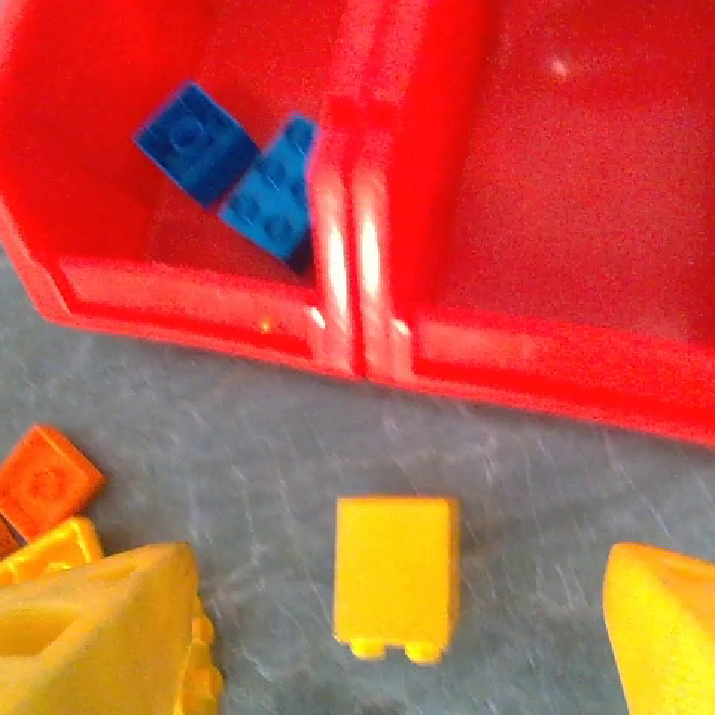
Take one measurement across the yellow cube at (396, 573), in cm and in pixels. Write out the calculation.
Real size ≈ 4.0 cm
Edge pixels: (393, 649), (400, 497)
Size in pixels = √((400 - 393)² + (649 - 497)²) = 152 px
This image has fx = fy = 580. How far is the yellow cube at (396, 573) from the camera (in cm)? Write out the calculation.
Depth = focal length × real size / size in pixels = 580 × 4.0 / 152 = 15.3 cm
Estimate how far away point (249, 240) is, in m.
0.225
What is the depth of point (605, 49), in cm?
21.1
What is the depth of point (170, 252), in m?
0.231
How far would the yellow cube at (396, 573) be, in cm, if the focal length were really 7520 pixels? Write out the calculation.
Depth = focal length × real size / size in pixels = 7520 × 4.0 / 152 = 197.9 cm
